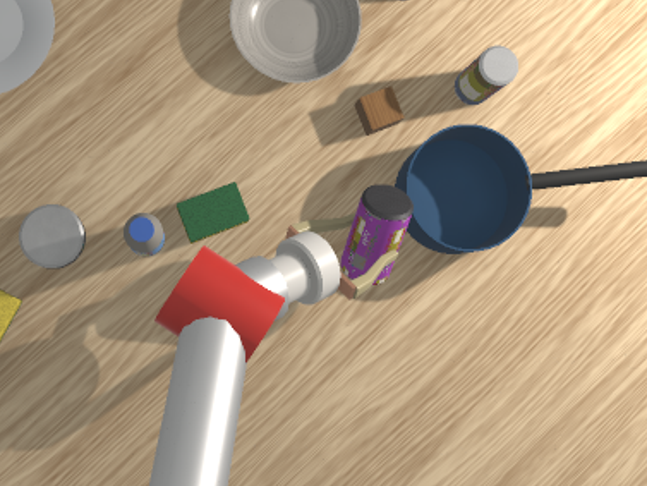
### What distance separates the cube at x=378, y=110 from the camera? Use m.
About 1.41 m.

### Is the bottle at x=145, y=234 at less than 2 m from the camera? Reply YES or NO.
YES.

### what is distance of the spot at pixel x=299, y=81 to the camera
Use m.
About 1.41 m.

